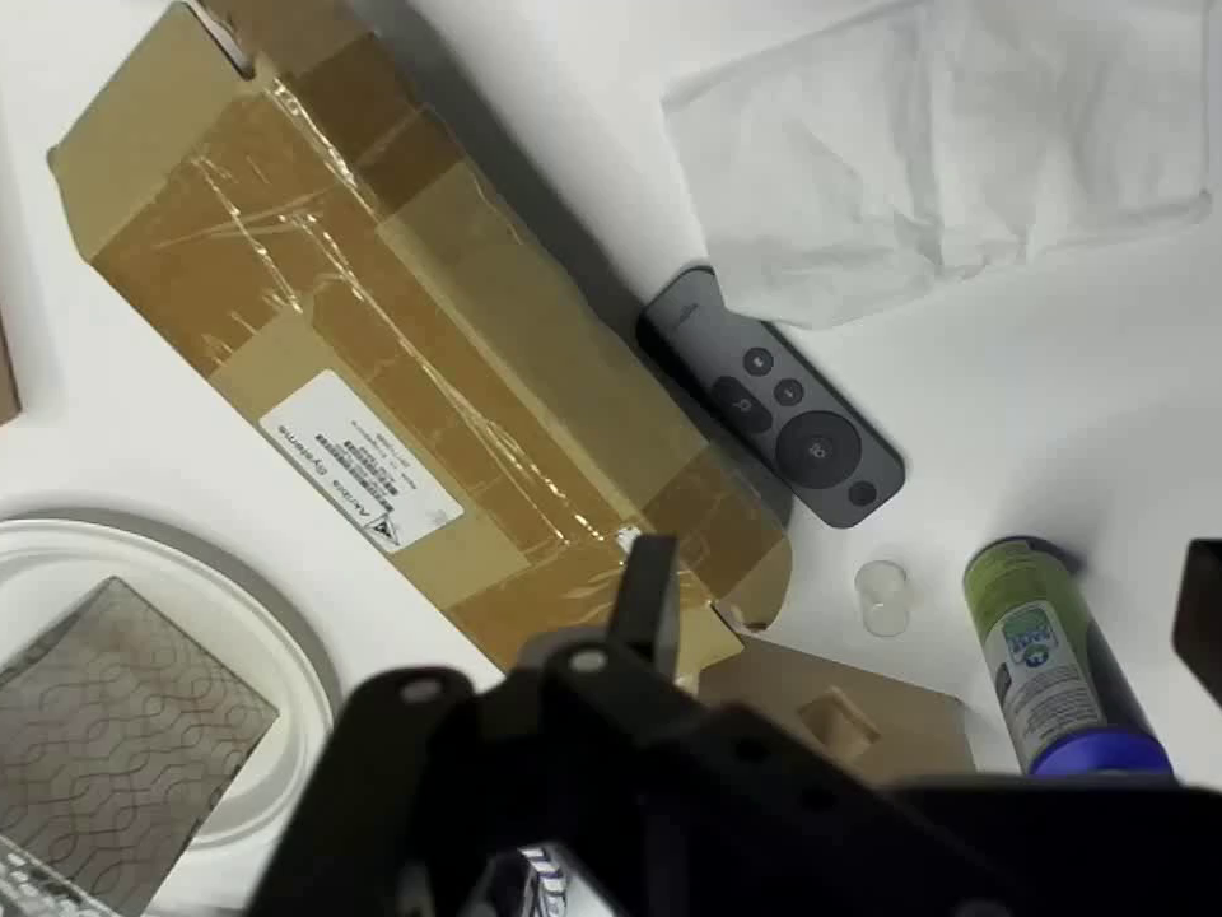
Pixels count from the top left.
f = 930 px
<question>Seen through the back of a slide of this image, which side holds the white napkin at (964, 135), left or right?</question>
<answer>left</answer>
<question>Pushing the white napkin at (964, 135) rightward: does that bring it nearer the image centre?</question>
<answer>no</answer>
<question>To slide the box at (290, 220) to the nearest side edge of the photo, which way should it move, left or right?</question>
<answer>left</answer>
